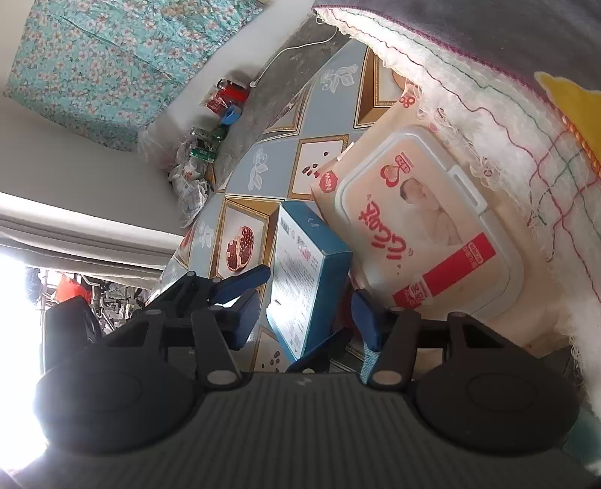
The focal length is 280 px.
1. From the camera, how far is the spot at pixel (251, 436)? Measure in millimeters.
38 millimeters
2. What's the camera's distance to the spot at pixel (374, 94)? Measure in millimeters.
235 millimeters
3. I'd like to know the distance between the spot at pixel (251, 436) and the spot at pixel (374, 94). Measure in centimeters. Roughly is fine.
26 centimeters
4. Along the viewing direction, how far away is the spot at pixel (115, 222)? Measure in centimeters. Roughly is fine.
128 centimeters
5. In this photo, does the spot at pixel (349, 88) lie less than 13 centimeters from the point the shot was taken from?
no
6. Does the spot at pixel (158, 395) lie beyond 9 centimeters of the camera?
no
